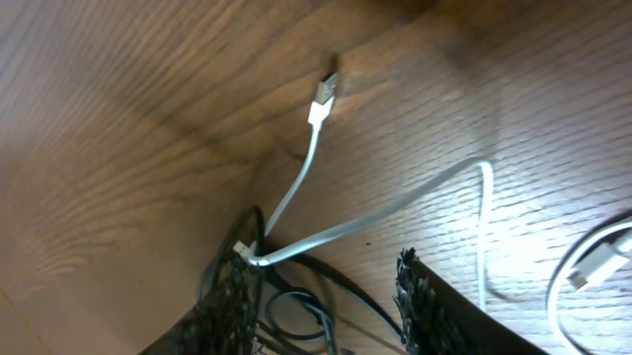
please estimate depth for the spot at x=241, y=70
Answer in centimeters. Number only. 18.8
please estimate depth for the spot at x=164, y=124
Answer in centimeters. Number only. 23.9
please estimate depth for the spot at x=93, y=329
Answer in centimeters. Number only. 51.7
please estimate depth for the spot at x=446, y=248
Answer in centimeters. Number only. 17.2
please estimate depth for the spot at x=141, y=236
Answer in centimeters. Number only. 32.2
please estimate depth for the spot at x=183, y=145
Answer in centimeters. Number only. 23.8
